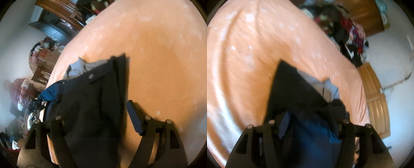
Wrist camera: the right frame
**Question:** Is the distance from the camera to the spot at pixel (366, 87) smaller than the distance from the camera to the spot at pixel (247, 59)?
A. Yes
B. No
**Answer:** B. No

**Question:** Is the distance from the camera to the peach bed sheet near (245, 58) smaller than the distance from the camera to the spot at pixel (371, 116)?
A. Yes
B. No
**Answer:** A. Yes

**Question:** Is the distance from the camera to the spot at pixel (319, 63) smaller than the distance from the camera to the spot at pixel (355, 28)?
A. Yes
B. No
**Answer:** A. Yes

**Question:** Is the distance from the camera to the spot at pixel (362, 77) smaller than the distance from the camera to the spot at pixel (278, 80)?
A. Yes
B. No
**Answer:** B. No

